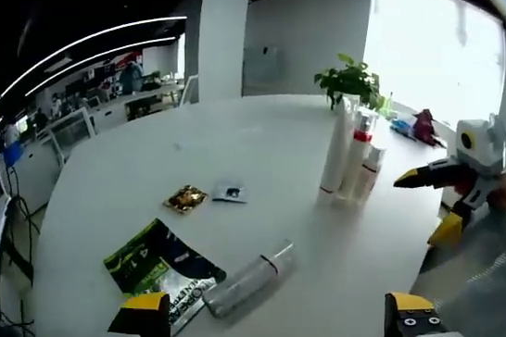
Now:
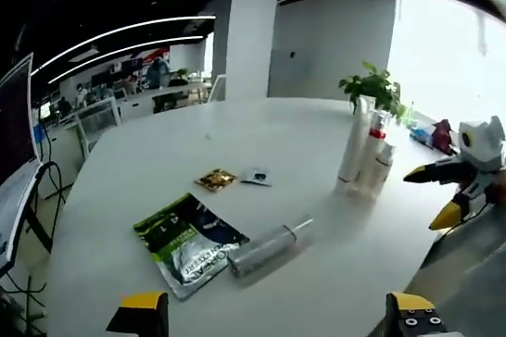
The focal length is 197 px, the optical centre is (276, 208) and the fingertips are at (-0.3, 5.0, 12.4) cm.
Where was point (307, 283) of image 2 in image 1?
[293, 318]
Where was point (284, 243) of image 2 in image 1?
[263, 276]
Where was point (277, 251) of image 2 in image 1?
[256, 289]
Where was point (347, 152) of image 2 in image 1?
[330, 158]
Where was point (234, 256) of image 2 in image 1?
[209, 297]
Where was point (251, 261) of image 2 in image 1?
[228, 301]
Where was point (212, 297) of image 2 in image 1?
out of view
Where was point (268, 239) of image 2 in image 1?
[245, 274]
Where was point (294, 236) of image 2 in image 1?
[274, 267]
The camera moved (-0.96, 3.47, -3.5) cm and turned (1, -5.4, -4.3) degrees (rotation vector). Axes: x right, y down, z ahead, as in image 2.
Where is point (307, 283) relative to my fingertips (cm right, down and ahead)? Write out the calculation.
Same point in image 1: (293, 318)
Lens distortion: too large to triangulate
Depth by eye ≈ 21.9 cm
Right of the camera ≈ 3.6 cm
Down from the camera ≈ 8.9 cm
From the fingertips = (right, down, depth) - fingertips = (3.6, 8.9, 21.9) - (-0.3, 5.0, 12.4) = (3.9, 3.9, 9.5) cm
Would closing now pinch that exact spot? no
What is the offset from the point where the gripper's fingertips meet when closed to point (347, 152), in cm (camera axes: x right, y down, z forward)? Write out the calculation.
Same point in image 1: (330, 158)
Lens distortion: too large to triangulate
Depth by eye ≈ 31.1 cm
Right of the camera ≈ 12.2 cm
Down from the camera ≈ -9.6 cm
From the fingertips = (right, down, depth) - fingertips = (12.2, -9.6, 31.1) - (-0.3, 5.0, 12.4) = (12.5, -14.6, 18.7) cm
Would closing now pinch that exact spot? no
